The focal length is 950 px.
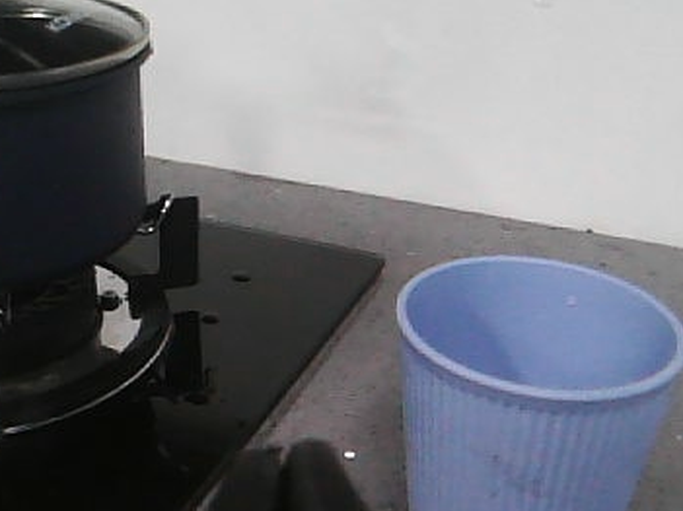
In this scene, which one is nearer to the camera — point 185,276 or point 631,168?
point 185,276

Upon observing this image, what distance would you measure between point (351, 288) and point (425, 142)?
0.149 m

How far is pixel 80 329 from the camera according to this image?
42.6 cm

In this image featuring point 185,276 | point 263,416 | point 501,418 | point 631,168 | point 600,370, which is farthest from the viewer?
point 631,168

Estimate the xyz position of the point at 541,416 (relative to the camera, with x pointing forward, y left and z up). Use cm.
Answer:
(24.9, -5.1, -4.2)

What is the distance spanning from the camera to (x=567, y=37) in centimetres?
56.9

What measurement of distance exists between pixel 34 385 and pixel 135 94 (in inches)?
5.11

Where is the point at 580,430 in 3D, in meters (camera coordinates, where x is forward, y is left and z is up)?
(0.251, -0.062, -0.045)

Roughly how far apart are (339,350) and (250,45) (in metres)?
0.254

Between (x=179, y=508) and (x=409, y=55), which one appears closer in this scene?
(x=179, y=508)

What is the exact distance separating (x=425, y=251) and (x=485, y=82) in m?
0.114

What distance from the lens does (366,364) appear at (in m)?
0.457

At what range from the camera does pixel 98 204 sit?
1.241 ft

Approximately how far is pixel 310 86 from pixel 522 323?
34.3cm

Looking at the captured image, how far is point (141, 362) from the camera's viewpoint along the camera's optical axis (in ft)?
1.404

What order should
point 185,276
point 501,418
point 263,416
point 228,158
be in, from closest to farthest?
1. point 501,418
2. point 263,416
3. point 185,276
4. point 228,158

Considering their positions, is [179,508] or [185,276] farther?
[185,276]

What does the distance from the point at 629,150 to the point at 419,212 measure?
13.2cm

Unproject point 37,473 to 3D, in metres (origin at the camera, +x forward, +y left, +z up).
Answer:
(0.362, 0.117, -0.084)

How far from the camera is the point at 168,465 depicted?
1.218 ft

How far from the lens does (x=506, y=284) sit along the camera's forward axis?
0.321m

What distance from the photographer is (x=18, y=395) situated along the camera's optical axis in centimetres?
39.0

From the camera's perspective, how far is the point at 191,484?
36.2 centimetres
